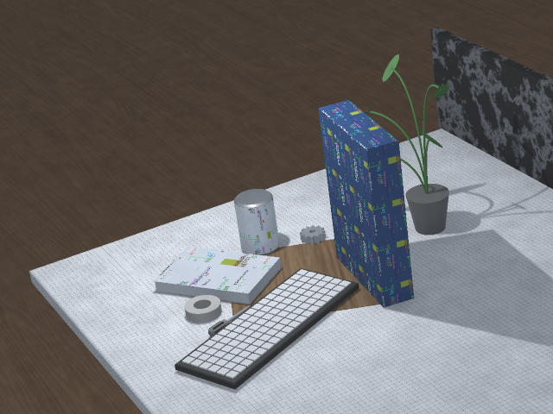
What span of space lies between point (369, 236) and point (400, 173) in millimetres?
134

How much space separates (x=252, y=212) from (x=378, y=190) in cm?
35.6

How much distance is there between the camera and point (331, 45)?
5.483m

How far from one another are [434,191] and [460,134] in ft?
1.305

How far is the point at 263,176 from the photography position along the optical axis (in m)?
4.549

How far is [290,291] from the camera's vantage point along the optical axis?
2647 mm

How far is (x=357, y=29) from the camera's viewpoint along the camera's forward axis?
5.595m

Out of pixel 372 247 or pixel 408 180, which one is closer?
pixel 372 247

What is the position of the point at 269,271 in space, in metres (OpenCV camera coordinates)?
(-0.013, 0.118, 2.720)

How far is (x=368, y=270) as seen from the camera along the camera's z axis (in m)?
2.611

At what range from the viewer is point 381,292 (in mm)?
2577

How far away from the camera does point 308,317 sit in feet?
8.408

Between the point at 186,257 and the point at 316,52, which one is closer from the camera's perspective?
the point at 186,257

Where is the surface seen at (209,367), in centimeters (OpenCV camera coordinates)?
(-11.1, 26.8, 245.9)

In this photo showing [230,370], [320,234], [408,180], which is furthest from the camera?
[408,180]

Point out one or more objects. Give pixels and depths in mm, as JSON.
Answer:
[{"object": "gear", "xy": [313, 235], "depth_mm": 2829}, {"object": "box", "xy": [367, 202], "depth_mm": 2517}]

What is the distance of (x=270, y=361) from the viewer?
2.481m

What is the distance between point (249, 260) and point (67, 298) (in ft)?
1.136
